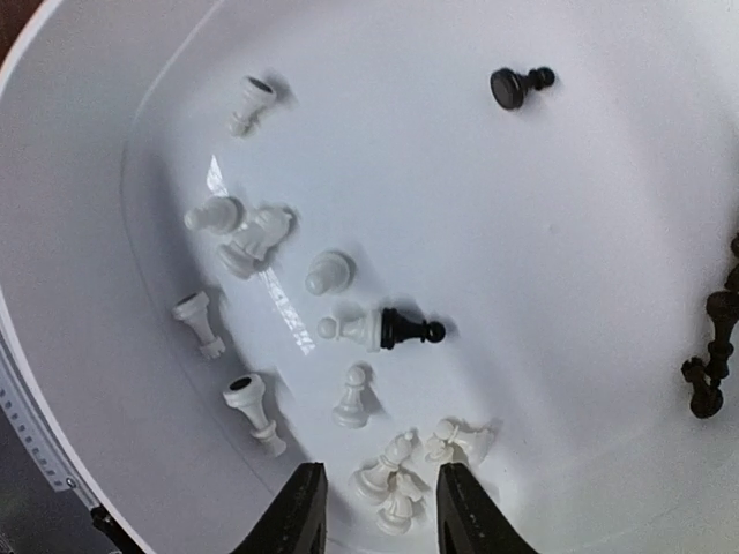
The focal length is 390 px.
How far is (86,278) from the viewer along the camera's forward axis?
4.79 inches

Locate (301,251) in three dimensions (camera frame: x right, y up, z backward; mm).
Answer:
(-29, 9, -151)

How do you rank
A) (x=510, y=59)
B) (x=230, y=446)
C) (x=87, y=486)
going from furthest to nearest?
(x=87, y=486) → (x=230, y=446) → (x=510, y=59)

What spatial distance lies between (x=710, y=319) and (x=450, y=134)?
14.5 cm

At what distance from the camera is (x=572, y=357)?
0.145 metres

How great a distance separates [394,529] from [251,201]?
166 millimetres

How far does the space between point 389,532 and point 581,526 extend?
92mm

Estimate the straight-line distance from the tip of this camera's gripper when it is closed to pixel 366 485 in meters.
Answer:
0.082

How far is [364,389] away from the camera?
0.521 ft

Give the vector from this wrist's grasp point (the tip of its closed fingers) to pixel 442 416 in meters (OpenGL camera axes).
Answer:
(0.027, -0.006, -0.065)

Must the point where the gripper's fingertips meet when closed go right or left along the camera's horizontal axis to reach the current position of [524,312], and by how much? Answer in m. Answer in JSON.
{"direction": "right", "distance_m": 0.056}

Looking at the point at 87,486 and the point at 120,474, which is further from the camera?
the point at 87,486

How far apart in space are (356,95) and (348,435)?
0.142m

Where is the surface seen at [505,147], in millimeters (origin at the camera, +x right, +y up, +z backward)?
(48, 46, -133)

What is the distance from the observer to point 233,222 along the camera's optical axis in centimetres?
15.0

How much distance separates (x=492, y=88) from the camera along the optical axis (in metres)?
0.128

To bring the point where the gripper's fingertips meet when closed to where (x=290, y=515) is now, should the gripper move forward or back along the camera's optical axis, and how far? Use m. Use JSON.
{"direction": "back", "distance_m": 0.025}

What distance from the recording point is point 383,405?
159 mm

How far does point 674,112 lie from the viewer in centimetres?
11.9

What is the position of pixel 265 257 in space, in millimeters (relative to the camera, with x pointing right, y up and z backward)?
(-44, 6, -152)

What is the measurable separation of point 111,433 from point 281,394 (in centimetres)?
7.6

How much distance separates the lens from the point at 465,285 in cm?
14.5

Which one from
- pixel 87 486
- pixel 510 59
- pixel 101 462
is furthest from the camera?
pixel 87 486

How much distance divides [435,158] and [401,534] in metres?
0.175

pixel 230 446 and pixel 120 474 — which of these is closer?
pixel 120 474

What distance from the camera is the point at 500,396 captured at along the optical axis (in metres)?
0.152

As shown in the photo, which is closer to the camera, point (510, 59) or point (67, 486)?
point (510, 59)
